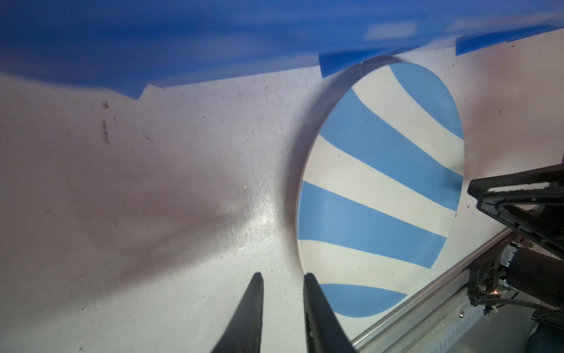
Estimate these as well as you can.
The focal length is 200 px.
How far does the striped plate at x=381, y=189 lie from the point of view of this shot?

Depth: 16.4 cm.

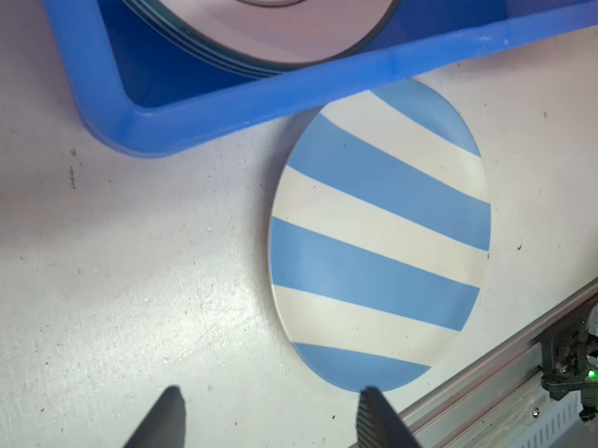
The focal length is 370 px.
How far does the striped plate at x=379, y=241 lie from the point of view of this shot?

Depth: 26.7 cm.

